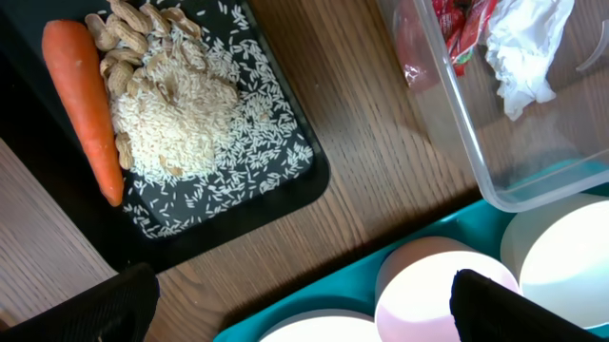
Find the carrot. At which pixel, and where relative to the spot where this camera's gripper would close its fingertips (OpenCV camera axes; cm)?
[86,104], offset (-15.1, -8.0, 11.6)

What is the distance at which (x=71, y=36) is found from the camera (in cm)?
19.7

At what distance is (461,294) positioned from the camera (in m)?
0.09

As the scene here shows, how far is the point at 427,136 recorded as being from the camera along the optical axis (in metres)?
0.26

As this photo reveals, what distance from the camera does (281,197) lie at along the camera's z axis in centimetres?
25.8

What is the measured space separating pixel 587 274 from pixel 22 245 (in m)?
0.49

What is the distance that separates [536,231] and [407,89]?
15.0 cm

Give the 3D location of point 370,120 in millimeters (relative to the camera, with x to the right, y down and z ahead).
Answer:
(52, -42, 250)

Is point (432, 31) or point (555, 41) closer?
point (432, 31)

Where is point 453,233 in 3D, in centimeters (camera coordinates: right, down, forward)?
(13.3, 5.6, 27.8)

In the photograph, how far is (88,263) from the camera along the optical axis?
284 mm

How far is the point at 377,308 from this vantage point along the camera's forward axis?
0.804ft

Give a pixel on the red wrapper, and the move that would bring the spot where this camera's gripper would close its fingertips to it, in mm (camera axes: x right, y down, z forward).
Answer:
(457,28), offset (103, -131, 112)

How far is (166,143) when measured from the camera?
0.23 metres

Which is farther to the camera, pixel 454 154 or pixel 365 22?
pixel 454 154

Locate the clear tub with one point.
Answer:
[476, 156]

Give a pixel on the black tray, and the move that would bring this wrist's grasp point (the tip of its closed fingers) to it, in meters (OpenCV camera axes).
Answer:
(284, 187), offset (-0.017, -0.020, 0.165)

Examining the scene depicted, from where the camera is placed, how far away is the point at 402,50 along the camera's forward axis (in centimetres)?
22.8

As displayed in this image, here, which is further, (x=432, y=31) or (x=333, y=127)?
(x=333, y=127)

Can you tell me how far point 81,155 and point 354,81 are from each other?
0.23 m

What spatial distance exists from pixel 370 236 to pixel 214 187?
0.478 ft
